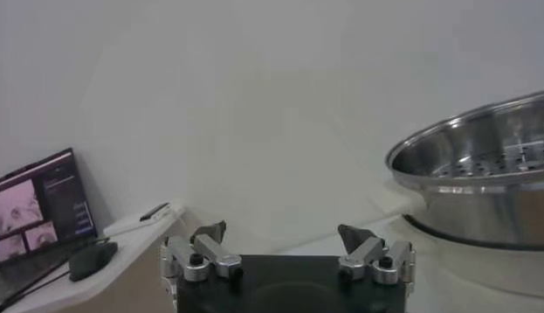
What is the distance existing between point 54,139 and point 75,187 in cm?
15.0

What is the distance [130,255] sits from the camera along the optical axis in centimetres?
53.2

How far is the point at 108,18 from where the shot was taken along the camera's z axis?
2.320 ft

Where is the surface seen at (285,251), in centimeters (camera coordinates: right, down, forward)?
(3.6, 24.2, 73.1)

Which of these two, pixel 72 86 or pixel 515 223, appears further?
pixel 72 86

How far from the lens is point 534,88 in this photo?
58.2 centimetres

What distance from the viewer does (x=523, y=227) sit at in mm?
253

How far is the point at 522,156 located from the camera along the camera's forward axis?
0.41 meters

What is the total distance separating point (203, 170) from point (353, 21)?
0.50m

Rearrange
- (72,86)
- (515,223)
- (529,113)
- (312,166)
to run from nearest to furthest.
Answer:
(515,223) < (529,113) < (312,166) < (72,86)

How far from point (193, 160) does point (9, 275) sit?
528 mm

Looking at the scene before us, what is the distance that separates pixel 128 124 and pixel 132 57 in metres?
0.17

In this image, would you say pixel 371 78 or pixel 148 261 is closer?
pixel 371 78

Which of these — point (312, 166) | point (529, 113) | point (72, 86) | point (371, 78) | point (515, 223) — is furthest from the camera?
point (72, 86)

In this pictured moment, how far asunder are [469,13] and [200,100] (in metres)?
0.61

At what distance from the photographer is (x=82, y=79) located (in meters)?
0.74

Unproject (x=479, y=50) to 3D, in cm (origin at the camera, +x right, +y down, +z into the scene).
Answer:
(42.6, -21.7, 58.3)

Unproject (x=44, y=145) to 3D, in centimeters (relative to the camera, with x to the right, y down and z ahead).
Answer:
(-63.6, -3.0, 79.3)

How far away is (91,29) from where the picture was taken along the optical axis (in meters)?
0.72

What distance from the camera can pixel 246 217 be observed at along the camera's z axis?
2.442 feet

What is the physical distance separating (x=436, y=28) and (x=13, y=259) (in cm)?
122.2

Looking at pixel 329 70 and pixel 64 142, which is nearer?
pixel 329 70

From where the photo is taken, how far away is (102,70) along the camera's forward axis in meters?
0.73
